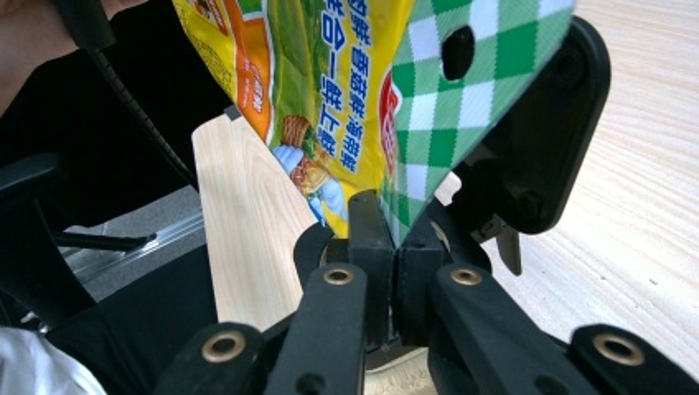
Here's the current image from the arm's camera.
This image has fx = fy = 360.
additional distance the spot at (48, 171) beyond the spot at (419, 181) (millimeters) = 325
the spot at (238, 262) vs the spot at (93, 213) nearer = spot at (238, 262)
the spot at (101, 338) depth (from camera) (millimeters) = 351
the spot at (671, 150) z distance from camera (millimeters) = 253
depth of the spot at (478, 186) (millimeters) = 149
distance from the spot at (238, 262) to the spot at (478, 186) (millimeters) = 211
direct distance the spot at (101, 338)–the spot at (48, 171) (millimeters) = 192
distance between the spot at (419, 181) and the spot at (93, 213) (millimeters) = 1431
